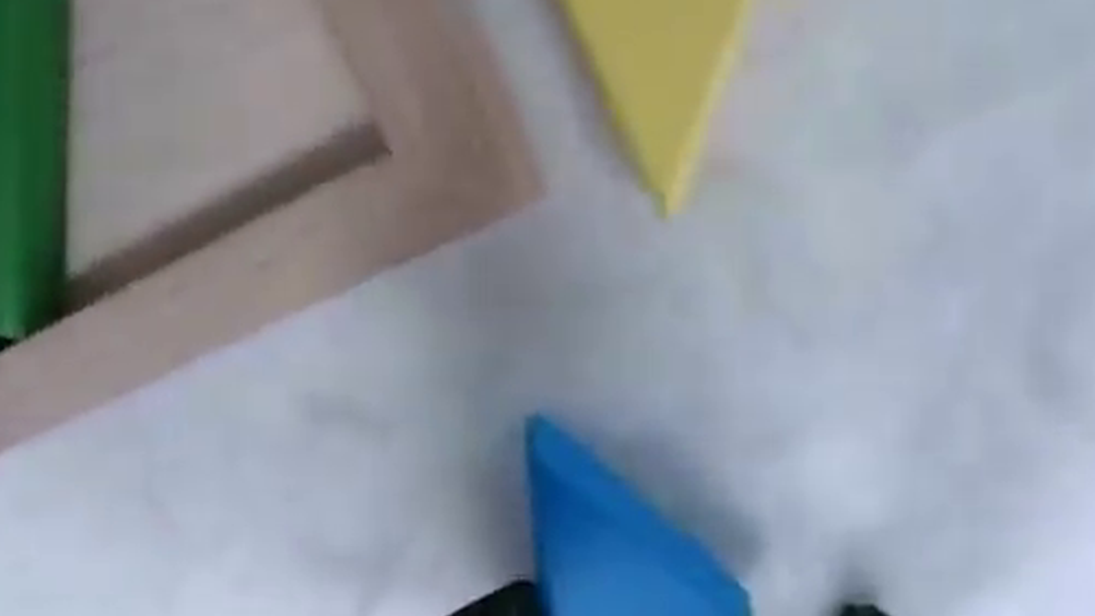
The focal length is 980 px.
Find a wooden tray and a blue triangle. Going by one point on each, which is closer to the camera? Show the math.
Wooden tray: at (422, 138), depth ≈ 8.9 cm
Blue triangle: at (621, 586), depth ≈ 11.1 cm
Comparison: 8.9 < 11.1
Closer: wooden tray
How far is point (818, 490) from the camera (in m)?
0.11
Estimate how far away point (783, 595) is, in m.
0.12
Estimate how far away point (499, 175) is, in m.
0.09
